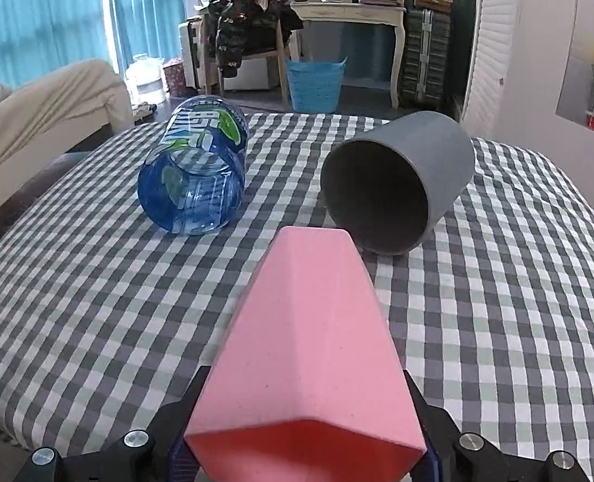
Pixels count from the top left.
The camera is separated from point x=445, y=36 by 1.646 metres.
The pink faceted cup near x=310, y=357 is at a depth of 0.077 metres.
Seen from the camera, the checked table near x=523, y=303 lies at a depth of 0.164 metres.
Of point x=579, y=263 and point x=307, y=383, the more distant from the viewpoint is point x=579, y=263.
